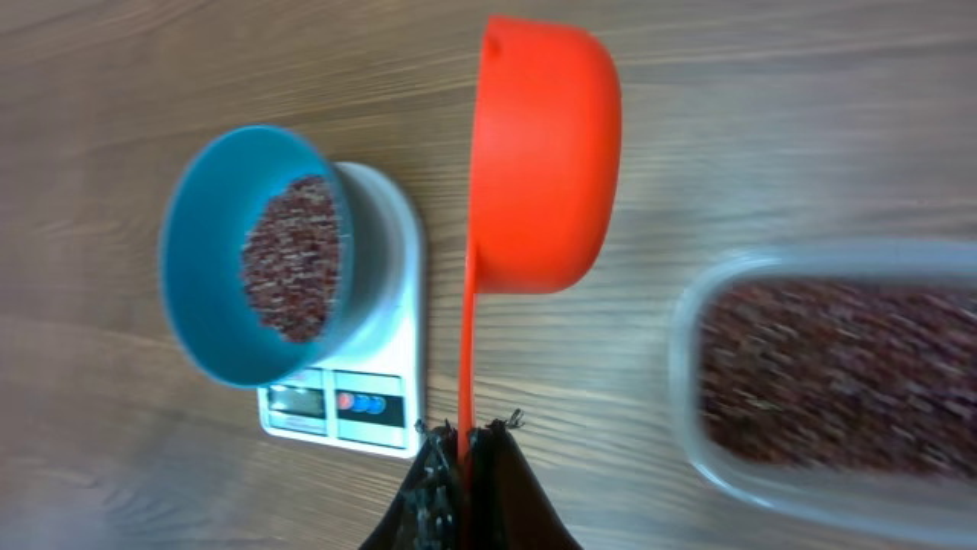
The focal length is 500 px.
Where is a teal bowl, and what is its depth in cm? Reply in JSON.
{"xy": [260, 158], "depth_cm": 34.5}
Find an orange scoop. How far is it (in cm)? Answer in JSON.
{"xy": [547, 101], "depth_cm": 9.4}
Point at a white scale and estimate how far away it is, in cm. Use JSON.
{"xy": [347, 405], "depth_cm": 37.8}
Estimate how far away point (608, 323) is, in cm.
31.9
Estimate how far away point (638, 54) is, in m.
0.319
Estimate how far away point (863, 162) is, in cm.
26.7
